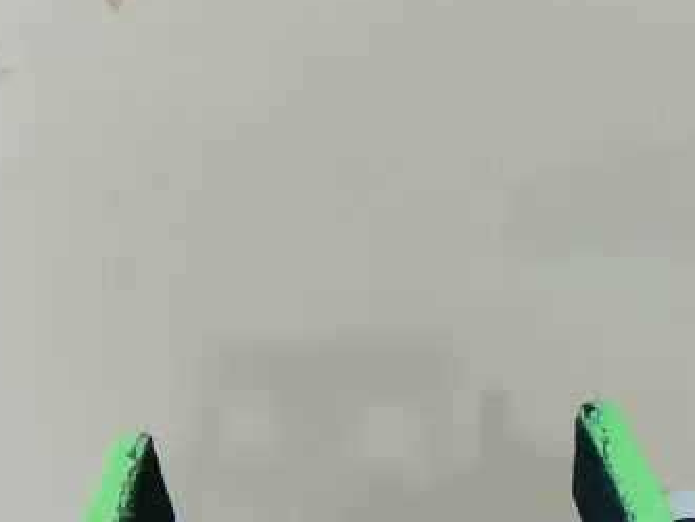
Compute the depth of pixel (314, 518) in camera coordinates. Answer in cm. No need to be exact. Say it as you would aloud. twenty-four centimetres
How far off is pixel (662, 126) from whoever took this picture, in cm? No need to be exact. Say it as you would aloud. twenty-three centimetres
distance from camera to pixel (238, 358), in cm? No need to be exact. Say it as you would aloud. twenty-five centimetres
How far does pixel (209, 497) sit from pixel (314, 518), in cm? No need to be exact. Say it as you would aloud. four centimetres
depth of pixel (241, 149)
Answer in cm. No need to be exact. Say it as you would aloud. twenty-six centimetres
